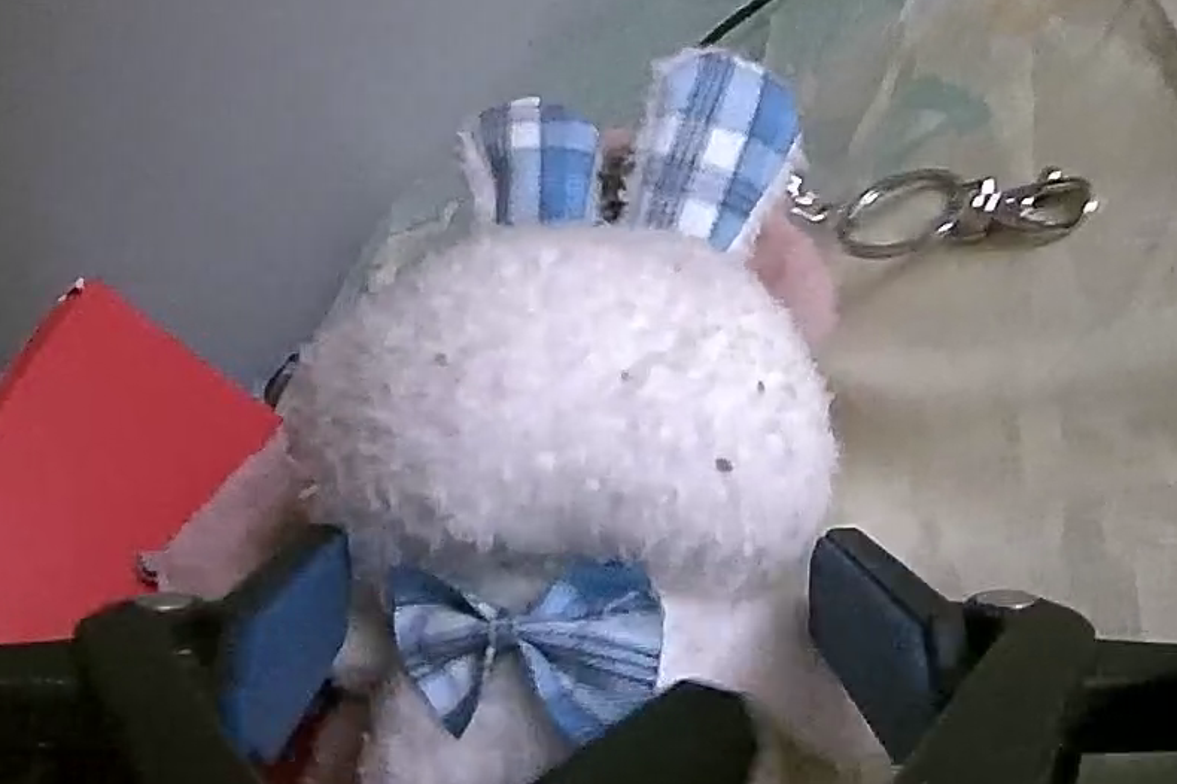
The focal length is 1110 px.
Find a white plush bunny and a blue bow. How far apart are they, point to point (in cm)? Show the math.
White plush bunny: pixel (568, 447), depth ≈ 12.2 cm
Blue bow: pixel (593, 635), depth ≈ 12.0 cm
Offset across the image ≈ 2.1 cm
Depth offset = 12.2 - 12.0 = 0.2 cm
Straight-line distance = √(offset across the image² + depth offset²) = √(2.1² + 0.2²) = 2.1 cm
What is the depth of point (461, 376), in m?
0.126
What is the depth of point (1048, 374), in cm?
16.6
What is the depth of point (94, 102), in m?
0.802
